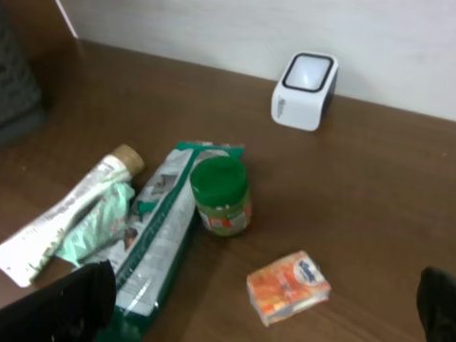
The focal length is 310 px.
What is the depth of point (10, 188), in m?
0.50
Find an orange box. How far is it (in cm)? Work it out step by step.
Pixel: (288, 284)
Edge pixels: (251, 303), (320, 271)
Apparent size = √((320 - 251)² + (303 - 271)²) = 76 px
True size ≈ 8.1 cm
Depth = focal length × true size / apparent size = 310 × 8.1 / 76 = 33.0 cm
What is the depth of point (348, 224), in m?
0.40
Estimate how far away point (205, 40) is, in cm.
71.6
